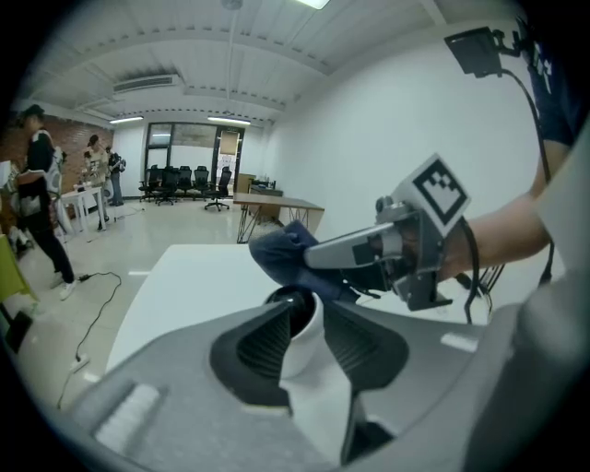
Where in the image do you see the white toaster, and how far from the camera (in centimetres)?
I'd need a view that shows the white toaster, and this one doesn't.
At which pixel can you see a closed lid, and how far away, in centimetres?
I can't tell, because I don't see any closed lid.
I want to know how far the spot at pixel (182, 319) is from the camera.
The spot at pixel (182, 319) sits about 15 cm away.
